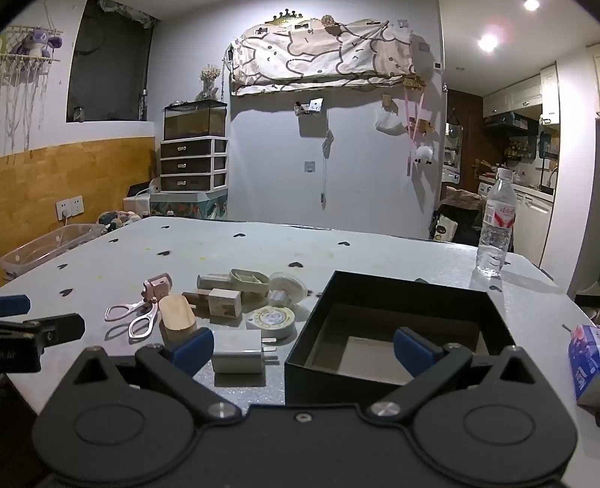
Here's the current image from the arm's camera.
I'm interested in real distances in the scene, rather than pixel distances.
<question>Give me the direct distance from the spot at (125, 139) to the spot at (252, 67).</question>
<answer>That's roughly 81.3 cm.</answer>
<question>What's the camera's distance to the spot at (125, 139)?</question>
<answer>About 123.7 cm.</answer>
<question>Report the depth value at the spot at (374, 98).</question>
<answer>116.9 cm or so.</answer>
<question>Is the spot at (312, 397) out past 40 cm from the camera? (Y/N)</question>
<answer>N</answer>
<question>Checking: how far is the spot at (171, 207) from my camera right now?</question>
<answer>127.4 cm, roughly.</answer>
